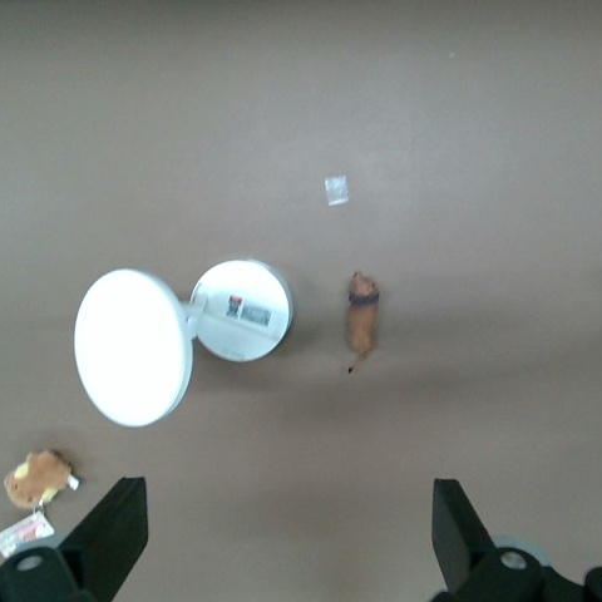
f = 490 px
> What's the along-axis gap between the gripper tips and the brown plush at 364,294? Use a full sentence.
In the gripper's forward direction, the gap from the tips to the brown plush at 364,294 measures 355 mm.
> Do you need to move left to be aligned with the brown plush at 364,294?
No.
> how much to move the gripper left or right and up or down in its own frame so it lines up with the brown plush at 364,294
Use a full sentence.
In the gripper's frame, pointing the fingers straight at the brown plush at 364,294 calls for a shift of 54 mm right and 44 mm up.
